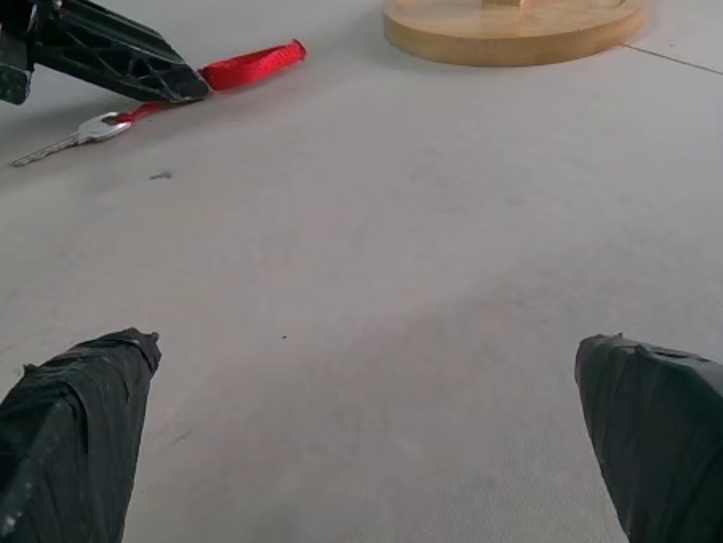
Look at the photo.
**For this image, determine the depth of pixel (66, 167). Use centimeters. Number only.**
25

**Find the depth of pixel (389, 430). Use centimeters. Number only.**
14

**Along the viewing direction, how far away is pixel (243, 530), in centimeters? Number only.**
12

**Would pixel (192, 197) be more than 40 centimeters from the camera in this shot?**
Nope

